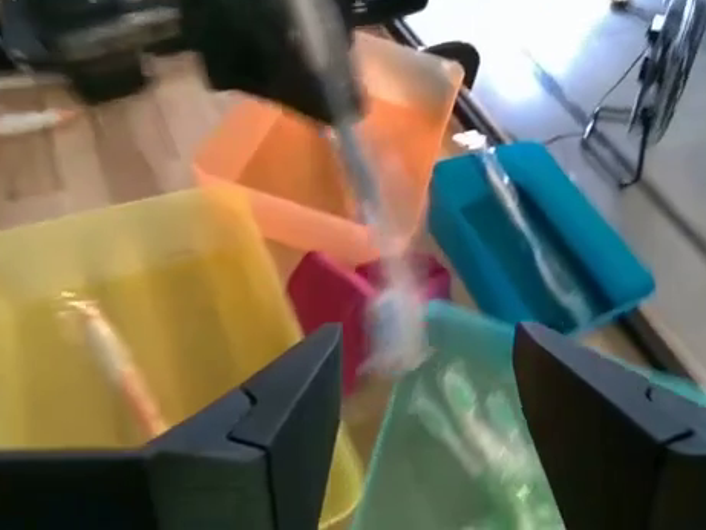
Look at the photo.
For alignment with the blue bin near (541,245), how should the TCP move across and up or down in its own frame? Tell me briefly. You'd move 131 mm right and 101 mm down.
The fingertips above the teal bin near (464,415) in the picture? Yes.
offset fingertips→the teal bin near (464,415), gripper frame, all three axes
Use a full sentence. In the end effector's own frame, reaching the teal bin near (464,415) takes a move of 44 mm right, 185 mm down and 204 mm forward.
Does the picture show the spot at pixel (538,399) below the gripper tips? Yes.
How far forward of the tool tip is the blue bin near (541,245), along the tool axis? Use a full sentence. The gripper's remaining advance to be level with the blue bin near (541,245) is 343 mm.
